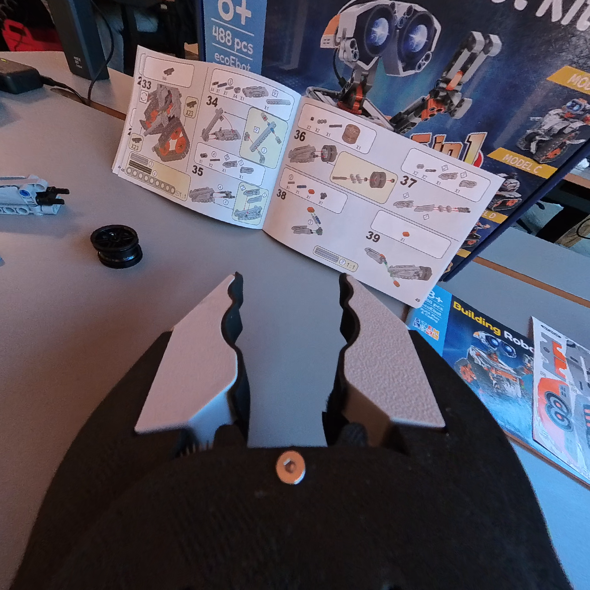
<question>Farther one, the surface at column 560, row 101 or the surface at column 583, row 413?</question>
<answer>Farther: the surface at column 583, row 413</answer>
<question>If I drew a straight line from the surface at column 163, row 5 to the surface at column 285, row 304, how long would it be?</question>
<answer>About 282.4 cm apart.</answer>
<question>The surface at column 544, row 430 from the surface at column 560, row 101, distance?</question>
<answer>They're about 23.5 cm apart.</answer>
<question>What depth would a depth sensor at the camera report for the surface at column 144, row 195?</question>
<answer>Looks like 26.4 cm.</answer>
<question>Where along the depth axis is the surface at column 163, row 5, counting from the camera?</question>
<answer>181.1 cm or so.</answer>
